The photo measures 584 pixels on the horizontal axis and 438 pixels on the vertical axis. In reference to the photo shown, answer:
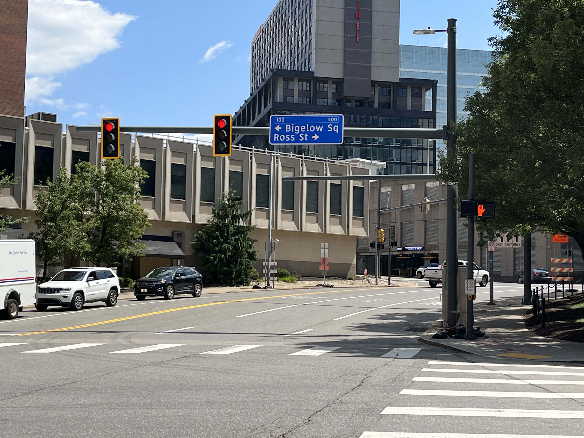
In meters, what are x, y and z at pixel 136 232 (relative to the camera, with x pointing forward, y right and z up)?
(39.53, -9.10, -0.80)

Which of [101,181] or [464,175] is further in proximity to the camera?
[101,181]

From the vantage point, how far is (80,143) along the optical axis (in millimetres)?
46719

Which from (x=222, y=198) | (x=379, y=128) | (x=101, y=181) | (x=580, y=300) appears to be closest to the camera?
(x=379, y=128)

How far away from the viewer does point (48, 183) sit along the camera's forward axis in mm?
38406

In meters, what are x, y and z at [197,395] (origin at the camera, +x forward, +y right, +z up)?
(8.92, -1.24, -2.33)

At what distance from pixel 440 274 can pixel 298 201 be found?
1361 centimetres

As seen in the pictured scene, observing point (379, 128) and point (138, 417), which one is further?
point (379, 128)

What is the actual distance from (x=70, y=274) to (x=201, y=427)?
77.5ft

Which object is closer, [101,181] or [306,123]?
[306,123]

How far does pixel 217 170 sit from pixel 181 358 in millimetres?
41487

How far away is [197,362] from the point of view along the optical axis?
12688 millimetres

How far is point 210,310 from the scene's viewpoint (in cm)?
2797

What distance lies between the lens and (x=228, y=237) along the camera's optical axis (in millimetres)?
51656

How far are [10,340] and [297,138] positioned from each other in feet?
31.6

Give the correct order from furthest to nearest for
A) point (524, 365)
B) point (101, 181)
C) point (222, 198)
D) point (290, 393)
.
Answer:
point (222, 198) > point (101, 181) > point (524, 365) > point (290, 393)

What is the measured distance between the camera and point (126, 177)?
39312mm

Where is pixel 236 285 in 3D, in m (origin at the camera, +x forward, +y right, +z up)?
(51.22, -4.19, -5.05)

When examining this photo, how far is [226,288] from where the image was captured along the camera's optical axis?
4775cm

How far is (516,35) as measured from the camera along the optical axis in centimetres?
1994

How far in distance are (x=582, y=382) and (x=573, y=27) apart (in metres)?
8.74

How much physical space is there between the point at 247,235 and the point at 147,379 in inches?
1653

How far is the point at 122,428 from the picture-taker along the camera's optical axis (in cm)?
687
